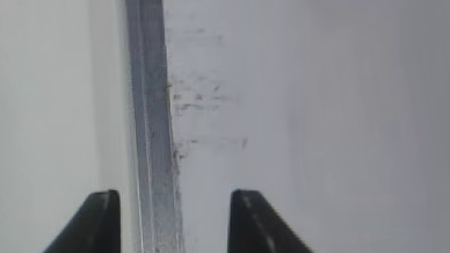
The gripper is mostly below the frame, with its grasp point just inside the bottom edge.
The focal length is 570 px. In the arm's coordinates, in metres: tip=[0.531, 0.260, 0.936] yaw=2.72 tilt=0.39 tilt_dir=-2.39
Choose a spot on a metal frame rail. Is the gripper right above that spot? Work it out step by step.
Metal frame rail: pixel (147, 114)
Spot straight below the gripper: (124, 156)
Error right in the image: about 0.010 m
Error up in the image: about 0.019 m
Image right, in the arm's axes = (cos(yaw), sin(yaw)) = (cos(2.72), sin(2.72)) = (-0.912, 0.409)
Image up, in the arm's axes = (-sin(yaw), cos(yaw)) = (-0.409, -0.912)
Move = error right * image right + error up * image up = 0.010 * (-0.912, 0.409) + 0.019 * (-0.409, -0.912) = (-0.017, -0.013) m
Goal = tip + move = (0.531, 0.260) + (-0.017, -0.013) = (0.514, 0.247) m
Length of the move = sqrt((-0.017)^2 + (-0.013)^2) = 0.021 m
Lined up (within 0.02 m)? 0.021 >= 0.02, so no
